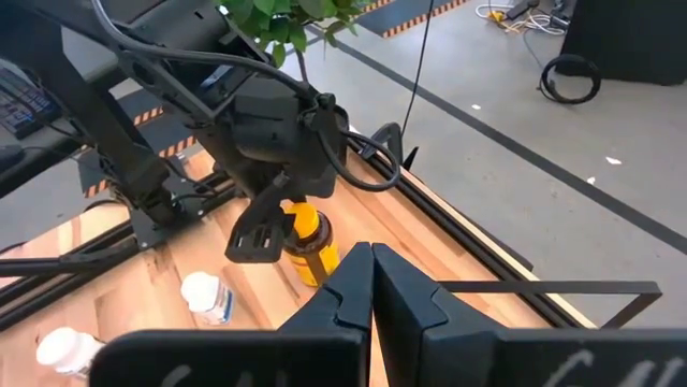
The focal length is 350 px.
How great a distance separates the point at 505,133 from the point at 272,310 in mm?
1698

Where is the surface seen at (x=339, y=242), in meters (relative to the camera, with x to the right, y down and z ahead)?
(-0.001, 0.075, 0.567)

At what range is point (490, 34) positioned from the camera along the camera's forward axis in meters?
2.450

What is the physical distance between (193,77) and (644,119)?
2.217m

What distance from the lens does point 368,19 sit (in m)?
2.859

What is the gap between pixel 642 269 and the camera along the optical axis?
1.290 meters

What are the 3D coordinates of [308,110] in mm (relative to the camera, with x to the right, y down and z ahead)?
(-22, -61, 250)

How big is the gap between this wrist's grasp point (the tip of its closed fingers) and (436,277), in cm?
42.5

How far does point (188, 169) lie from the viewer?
2.389ft

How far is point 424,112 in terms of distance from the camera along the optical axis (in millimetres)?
2048

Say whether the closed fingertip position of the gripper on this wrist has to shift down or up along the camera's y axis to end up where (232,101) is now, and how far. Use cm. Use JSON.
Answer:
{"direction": "up", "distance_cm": 8.7}

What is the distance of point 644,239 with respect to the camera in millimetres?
1354

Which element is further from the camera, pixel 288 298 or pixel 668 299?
pixel 668 299

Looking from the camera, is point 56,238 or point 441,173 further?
point 441,173

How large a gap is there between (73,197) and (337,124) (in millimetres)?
2373

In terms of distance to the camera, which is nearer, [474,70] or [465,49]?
[474,70]

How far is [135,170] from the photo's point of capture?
0.522 meters

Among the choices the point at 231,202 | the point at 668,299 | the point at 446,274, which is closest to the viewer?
the point at 446,274

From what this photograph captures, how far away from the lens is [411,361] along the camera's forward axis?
2.65 inches

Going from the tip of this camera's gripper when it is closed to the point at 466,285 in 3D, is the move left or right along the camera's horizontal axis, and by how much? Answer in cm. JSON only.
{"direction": "right", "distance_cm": 10.0}

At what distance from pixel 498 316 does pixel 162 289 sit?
507mm

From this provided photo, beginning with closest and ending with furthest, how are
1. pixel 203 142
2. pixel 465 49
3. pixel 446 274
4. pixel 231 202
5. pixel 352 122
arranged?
pixel 203 142
pixel 446 274
pixel 231 202
pixel 352 122
pixel 465 49

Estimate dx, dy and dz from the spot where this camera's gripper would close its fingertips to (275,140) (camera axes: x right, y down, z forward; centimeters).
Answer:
(-5.7, -5.8, 14.4)

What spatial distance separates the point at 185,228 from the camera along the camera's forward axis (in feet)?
2.079

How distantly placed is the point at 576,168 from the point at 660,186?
0.313 m

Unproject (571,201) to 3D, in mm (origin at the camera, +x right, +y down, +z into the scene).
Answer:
(1006, 26, 1509)

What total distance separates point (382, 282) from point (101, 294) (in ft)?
2.152
